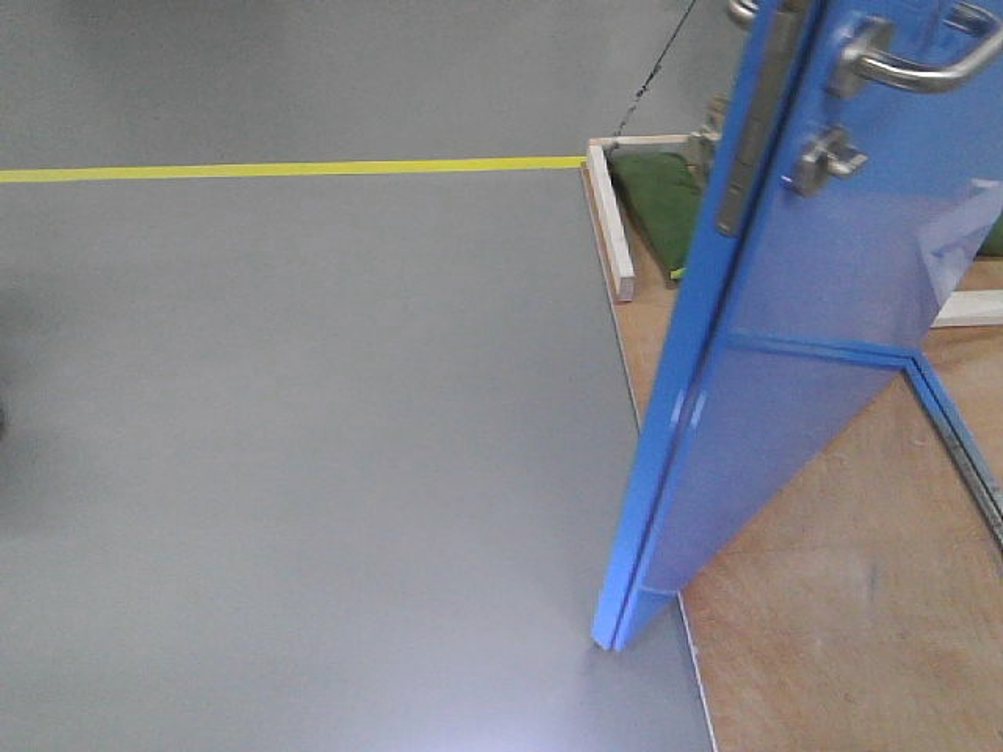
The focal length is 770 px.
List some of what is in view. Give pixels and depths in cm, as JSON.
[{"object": "white wooden base rail", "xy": [963, 307], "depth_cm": 170.6}]
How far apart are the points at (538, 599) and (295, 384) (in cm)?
69.9
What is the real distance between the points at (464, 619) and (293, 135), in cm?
153.6
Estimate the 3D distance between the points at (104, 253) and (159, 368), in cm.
45.7
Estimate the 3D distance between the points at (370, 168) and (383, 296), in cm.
51.3
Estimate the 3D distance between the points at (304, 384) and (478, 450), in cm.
41.5
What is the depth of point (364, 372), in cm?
168.6
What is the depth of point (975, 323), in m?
1.695
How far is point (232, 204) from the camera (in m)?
2.075
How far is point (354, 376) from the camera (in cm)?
167.0
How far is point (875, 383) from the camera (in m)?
1.624
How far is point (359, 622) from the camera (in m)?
1.320
